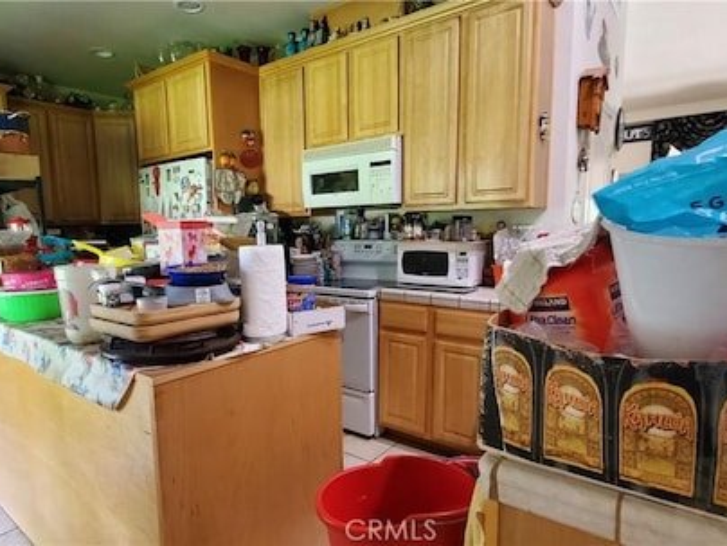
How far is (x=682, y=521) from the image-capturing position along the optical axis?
0.52 m

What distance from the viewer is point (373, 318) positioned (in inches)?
108

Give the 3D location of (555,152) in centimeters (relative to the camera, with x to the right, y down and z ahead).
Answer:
(104, -67, 269)

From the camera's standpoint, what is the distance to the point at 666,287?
1.75 feet

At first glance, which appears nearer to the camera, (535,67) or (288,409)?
(288,409)

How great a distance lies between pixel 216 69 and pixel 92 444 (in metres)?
2.89

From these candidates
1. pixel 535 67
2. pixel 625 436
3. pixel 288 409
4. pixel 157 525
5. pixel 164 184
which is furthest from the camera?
pixel 164 184

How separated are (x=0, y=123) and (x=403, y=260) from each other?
2361 mm

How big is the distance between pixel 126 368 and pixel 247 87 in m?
3.00

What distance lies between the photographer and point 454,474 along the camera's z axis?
1.14 m

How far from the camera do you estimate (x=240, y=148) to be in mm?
3502

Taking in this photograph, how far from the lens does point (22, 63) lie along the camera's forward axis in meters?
3.62

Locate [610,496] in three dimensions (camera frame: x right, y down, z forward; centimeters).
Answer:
(27, 25, 55)

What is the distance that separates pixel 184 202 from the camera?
11.4 ft

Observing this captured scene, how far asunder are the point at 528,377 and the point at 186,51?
3.81 meters

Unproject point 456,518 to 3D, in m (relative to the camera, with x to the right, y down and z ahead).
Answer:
(0.17, 0.45, 0.88)

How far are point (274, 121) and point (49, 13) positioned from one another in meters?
1.60

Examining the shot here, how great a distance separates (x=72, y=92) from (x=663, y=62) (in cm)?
536

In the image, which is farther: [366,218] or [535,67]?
[366,218]

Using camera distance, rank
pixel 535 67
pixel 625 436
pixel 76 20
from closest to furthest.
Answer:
1. pixel 625 436
2. pixel 535 67
3. pixel 76 20

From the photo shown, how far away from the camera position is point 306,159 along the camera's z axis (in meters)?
3.26

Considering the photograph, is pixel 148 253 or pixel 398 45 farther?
pixel 398 45

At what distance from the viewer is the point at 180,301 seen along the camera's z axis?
113 centimetres
